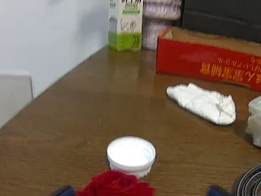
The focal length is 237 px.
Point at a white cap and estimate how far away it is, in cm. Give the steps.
Position in the image: (131, 155)
Opposite edges: (107, 147), (154, 162)
Size in the image = sqrt((154 - 107)^2 + (162 - 147)^2) = 49 px
Real size ≈ 4.2 cm
Depth = focal length * real size / size in the image = 237 * 4.2 / 49 = 20.3 cm
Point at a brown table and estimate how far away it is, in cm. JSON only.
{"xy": [86, 109], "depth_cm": 30.0}
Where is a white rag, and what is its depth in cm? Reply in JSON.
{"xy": [201, 103], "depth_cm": 31.0}
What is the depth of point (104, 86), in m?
0.37
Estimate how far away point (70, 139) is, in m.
0.24
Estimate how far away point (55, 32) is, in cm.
77.1
